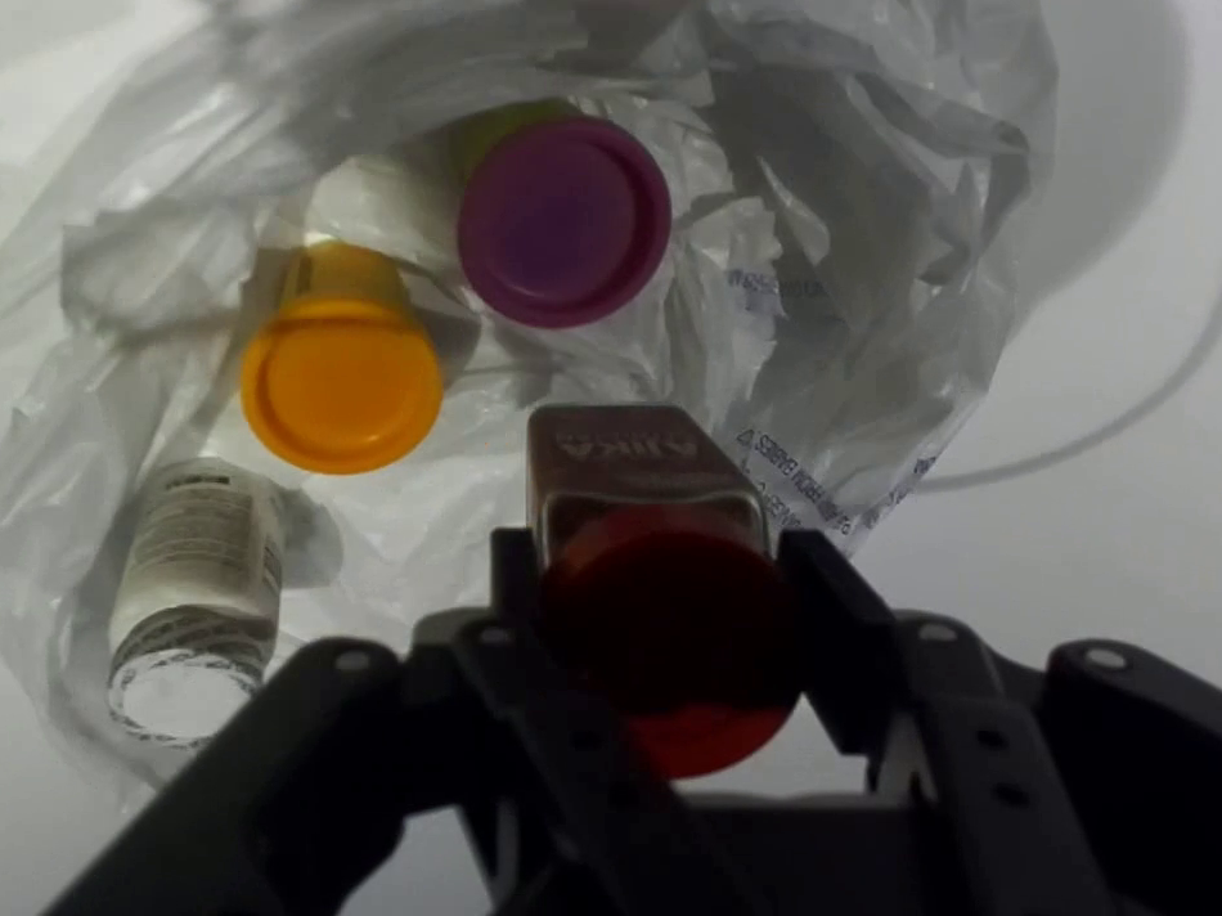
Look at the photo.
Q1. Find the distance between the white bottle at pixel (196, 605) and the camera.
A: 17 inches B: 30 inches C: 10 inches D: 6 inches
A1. C

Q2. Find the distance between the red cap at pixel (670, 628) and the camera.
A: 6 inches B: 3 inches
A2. A

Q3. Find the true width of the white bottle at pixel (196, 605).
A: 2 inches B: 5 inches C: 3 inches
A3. A

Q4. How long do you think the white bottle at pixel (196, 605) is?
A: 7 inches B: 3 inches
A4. B

